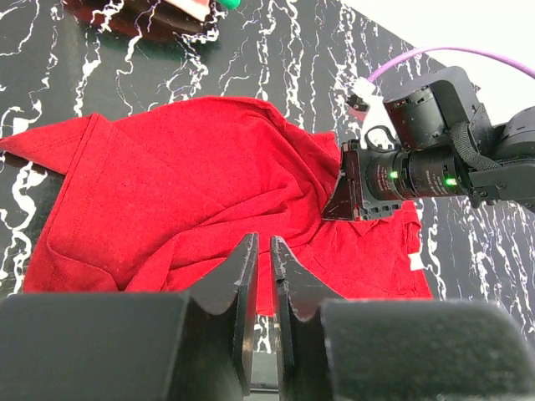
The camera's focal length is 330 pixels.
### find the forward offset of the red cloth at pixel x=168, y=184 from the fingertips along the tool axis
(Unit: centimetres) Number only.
18.6

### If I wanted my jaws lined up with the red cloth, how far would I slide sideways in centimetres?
left 11.9

